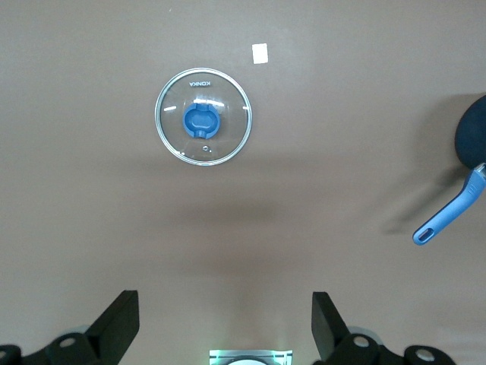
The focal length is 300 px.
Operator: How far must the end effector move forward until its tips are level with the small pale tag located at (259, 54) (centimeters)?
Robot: 35.7 centimeters
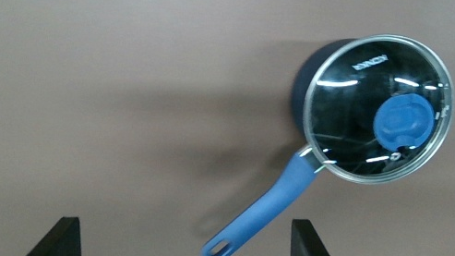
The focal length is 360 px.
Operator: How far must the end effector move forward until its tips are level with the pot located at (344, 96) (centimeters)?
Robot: 22.2 centimeters
